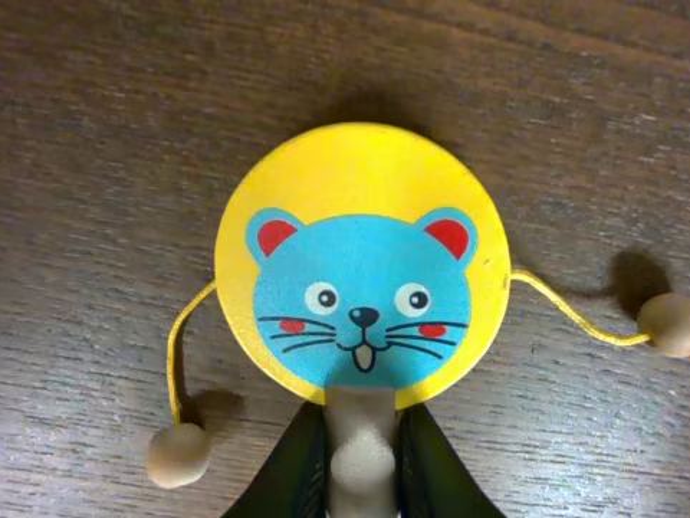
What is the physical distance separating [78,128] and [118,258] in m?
0.025

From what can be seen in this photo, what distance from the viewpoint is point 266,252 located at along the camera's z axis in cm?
7.9

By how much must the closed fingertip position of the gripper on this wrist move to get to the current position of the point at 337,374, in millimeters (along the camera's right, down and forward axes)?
(-5, -14, -14)

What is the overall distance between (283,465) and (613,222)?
0.072 meters

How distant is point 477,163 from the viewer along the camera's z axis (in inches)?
3.32

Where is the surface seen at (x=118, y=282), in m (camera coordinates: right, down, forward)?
(-0.044, 0.005, 0.093)

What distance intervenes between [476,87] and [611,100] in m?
0.024

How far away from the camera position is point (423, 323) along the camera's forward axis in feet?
0.257

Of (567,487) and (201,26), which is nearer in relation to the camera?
(201,26)

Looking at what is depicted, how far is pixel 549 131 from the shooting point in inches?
3.24

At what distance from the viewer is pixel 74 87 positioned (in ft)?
0.276

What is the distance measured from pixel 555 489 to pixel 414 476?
0.051 m

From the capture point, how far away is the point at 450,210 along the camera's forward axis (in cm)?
7.5

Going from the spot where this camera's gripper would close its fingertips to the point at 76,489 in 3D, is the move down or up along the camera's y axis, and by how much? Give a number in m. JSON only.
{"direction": "down", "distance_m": 0.018}

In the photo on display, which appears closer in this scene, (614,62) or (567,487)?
(614,62)

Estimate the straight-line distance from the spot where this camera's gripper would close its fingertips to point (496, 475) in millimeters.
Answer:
33

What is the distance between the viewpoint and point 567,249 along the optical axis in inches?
3.45

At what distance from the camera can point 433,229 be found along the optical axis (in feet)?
0.247

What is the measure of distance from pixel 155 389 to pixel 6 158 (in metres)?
0.052

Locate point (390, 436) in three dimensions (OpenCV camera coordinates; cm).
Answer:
(0.8, 3.1, 8.1)

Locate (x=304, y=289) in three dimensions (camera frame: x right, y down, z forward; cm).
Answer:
(-0.7, 0.5, 7.9)

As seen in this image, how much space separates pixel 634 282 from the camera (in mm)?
88

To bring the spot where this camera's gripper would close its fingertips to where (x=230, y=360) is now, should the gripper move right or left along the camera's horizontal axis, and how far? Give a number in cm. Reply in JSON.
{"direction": "left", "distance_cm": 2.7}
